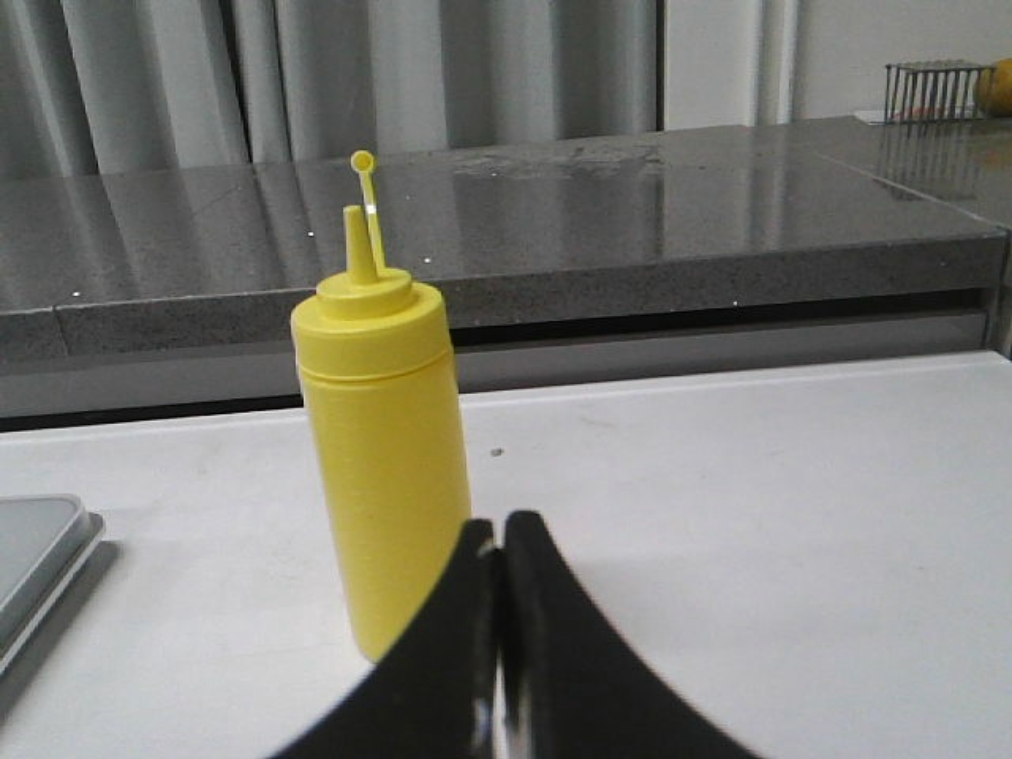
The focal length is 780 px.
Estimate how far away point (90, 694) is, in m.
0.351
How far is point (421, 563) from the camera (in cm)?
32.6
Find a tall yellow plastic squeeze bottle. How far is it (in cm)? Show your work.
Position in the image: (373, 351)
Opposite edges: (308, 417), (456, 389)
Size in the image = √((456 - 308)² + (417 - 389)²) = 151 px
Physical size ≈ 5.9 cm
Distance from the camera = focal length × physical size / size in the image = 780 × 5.9 / 151 = 30.5 cm
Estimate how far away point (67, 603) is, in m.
0.407
